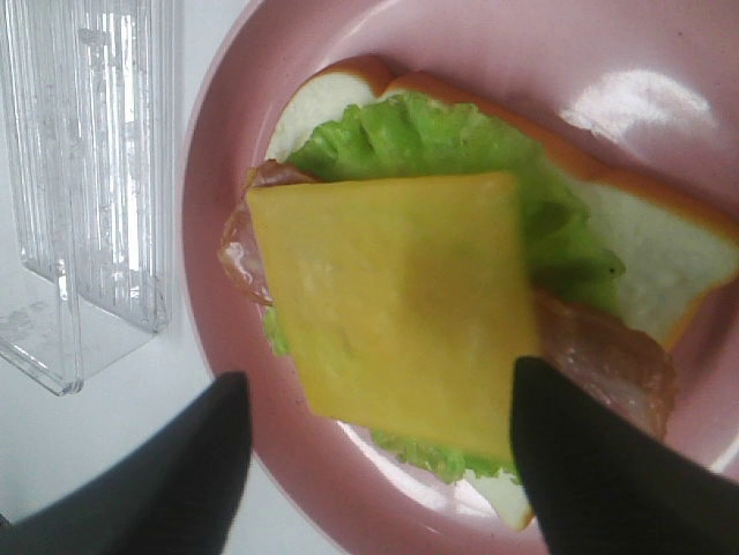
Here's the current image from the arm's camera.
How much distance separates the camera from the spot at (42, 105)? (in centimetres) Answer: 29.1
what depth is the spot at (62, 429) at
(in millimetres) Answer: 367
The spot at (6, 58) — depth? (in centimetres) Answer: 29.8
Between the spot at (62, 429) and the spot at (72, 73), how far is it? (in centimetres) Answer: 22.3
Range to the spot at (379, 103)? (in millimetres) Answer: 159
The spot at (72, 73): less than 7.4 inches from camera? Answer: No.
